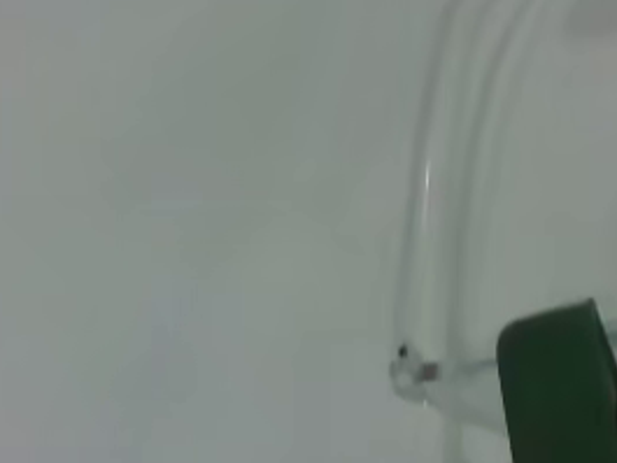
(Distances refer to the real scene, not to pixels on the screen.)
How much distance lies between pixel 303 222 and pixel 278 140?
0.03m

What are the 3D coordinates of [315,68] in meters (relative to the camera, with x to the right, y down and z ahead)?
(0.002, -0.045, 0.394)

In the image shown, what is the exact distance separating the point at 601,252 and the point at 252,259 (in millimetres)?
101

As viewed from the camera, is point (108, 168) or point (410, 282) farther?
point (108, 168)

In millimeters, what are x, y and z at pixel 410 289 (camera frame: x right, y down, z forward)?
(25, 14, 342)

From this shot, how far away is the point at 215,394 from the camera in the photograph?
36.5cm

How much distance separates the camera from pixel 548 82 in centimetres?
34.4

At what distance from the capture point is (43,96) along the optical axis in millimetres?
465

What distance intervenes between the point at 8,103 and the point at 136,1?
0.06 metres

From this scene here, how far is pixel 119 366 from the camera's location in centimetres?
39.0

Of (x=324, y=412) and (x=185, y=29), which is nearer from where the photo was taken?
(x=324, y=412)

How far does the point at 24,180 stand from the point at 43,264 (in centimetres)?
3.6

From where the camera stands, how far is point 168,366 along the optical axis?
37.9cm

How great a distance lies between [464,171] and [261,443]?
84mm

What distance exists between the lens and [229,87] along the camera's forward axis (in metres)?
0.41

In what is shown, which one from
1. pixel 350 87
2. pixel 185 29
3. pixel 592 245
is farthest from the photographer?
pixel 185 29

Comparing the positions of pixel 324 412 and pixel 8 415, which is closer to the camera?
pixel 324 412

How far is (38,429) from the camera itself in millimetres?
399

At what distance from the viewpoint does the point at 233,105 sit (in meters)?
0.41

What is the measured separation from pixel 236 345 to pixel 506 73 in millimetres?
98

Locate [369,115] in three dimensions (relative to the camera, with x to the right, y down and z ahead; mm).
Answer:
(16, -31, 374)

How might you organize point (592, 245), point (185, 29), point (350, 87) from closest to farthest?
point (592, 245)
point (350, 87)
point (185, 29)

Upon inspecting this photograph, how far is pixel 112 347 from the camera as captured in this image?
0.40 m
